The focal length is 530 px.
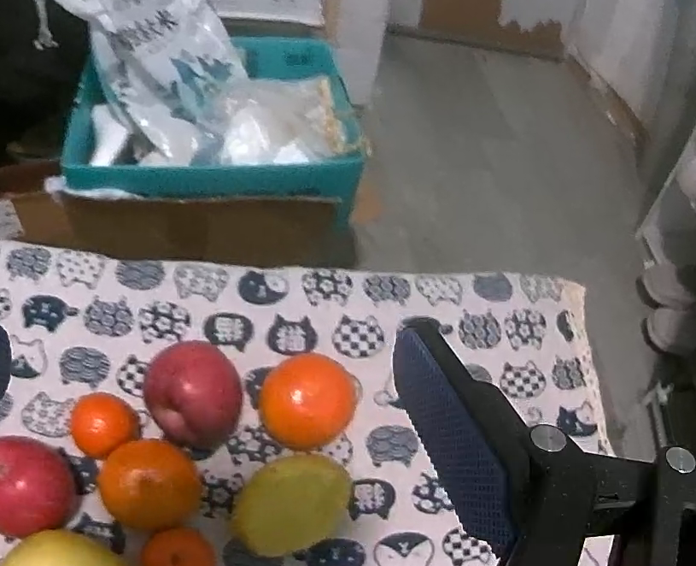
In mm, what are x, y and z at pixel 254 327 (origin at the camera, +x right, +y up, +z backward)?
(-73, -36, -415)

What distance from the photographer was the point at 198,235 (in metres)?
0.622

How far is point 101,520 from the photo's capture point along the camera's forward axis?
30.9 cm

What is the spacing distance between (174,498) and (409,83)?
1.334 metres

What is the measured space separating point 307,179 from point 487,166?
770mm

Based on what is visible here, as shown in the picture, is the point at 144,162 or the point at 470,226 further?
the point at 470,226

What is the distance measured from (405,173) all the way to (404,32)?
709 millimetres

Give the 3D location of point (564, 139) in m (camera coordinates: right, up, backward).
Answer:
(0.632, 0.365, -1.375)

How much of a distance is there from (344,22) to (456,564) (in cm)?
106.9

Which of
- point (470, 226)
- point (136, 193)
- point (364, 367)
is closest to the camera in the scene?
point (364, 367)

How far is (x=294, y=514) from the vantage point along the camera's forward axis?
0.299 meters

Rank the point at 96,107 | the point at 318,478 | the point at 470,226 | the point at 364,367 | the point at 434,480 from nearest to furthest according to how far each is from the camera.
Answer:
the point at 318,478 < the point at 434,480 < the point at 364,367 < the point at 96,107 < the point at 470,226

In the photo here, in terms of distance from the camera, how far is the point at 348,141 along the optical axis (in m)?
0.592

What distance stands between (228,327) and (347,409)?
0.402ft

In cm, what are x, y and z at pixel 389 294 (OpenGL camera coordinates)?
(3.5, -1.0, -44.1)

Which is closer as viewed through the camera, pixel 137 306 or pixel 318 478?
pixel 318 478

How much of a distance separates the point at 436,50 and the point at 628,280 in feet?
3.072

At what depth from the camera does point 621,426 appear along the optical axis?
865 mm

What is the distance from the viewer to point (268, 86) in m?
0.559

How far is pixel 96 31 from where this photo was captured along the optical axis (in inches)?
19.47

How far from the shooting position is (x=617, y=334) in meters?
0.987

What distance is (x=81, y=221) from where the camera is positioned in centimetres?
57.4

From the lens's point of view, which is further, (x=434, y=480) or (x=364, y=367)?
(x=364, y=367)
